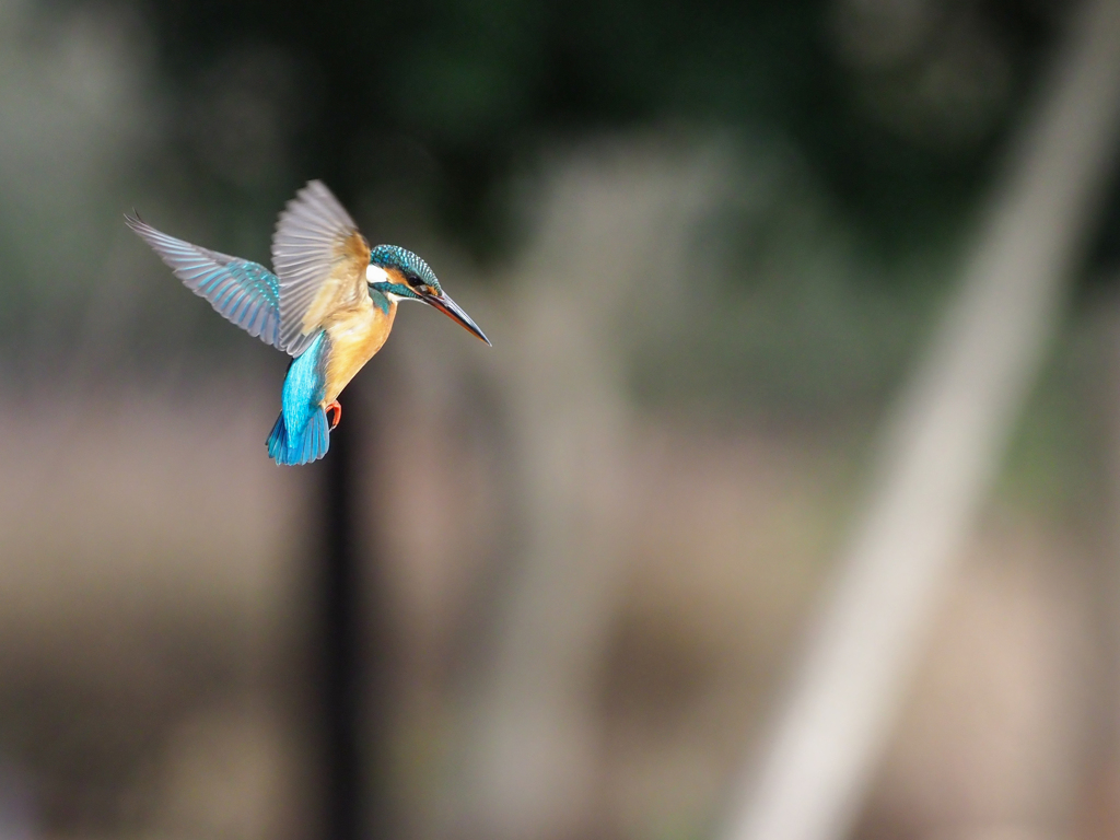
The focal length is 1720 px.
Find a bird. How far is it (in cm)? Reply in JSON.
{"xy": [310, 305], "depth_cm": 80.8}
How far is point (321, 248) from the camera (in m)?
0.782
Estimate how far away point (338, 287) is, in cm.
80.5
